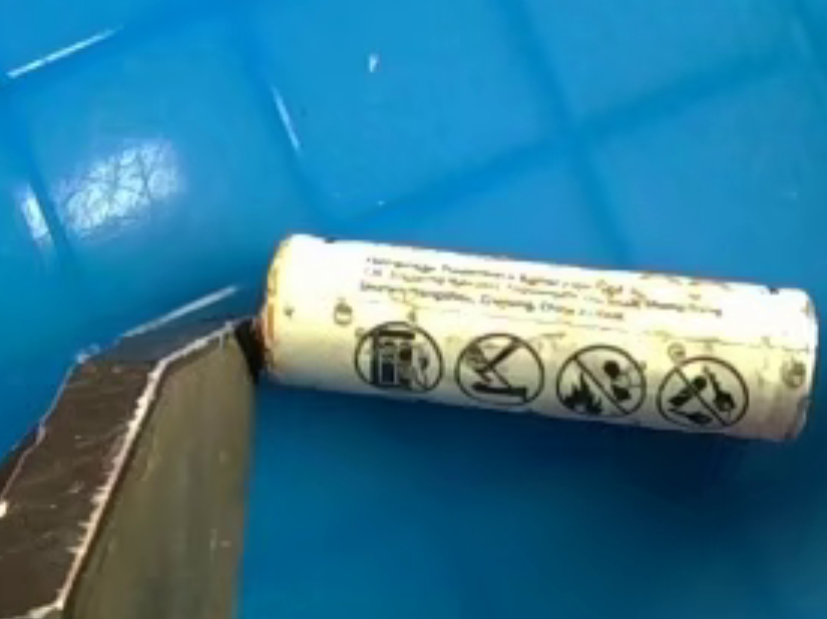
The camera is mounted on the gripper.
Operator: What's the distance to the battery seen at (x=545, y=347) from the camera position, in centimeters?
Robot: Seen from the camera, the battery seen at (x=545, y=347) lies at a depth of 9.7 cm.
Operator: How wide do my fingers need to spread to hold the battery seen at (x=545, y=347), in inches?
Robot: The battery seen at (x=545, y=347) is roughly 0.5 in across.
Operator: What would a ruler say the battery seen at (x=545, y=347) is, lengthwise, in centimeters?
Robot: At its longest, the battery seen at (x=545, y=347) measures roughly 4.5 cm.
